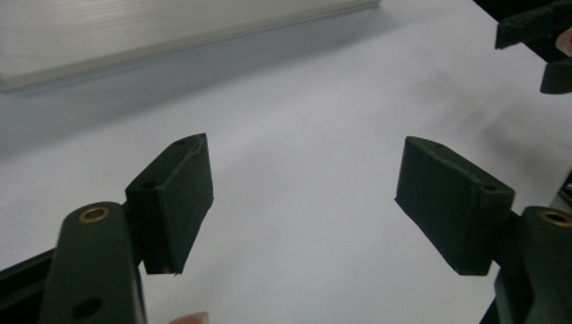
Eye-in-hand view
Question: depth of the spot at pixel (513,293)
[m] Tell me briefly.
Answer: Seen from the camera, the spot at pixel (513,293) lies at a depth of 0.07 meters.

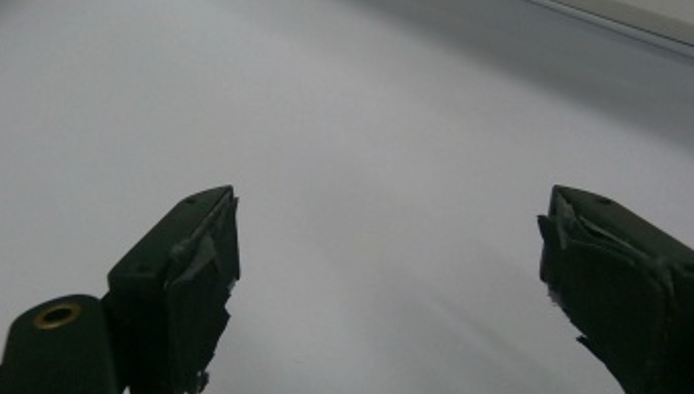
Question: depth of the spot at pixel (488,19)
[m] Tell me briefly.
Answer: Seen from the camera, the spot at pixel (488,19) lies at a depth of 0.23 meters.

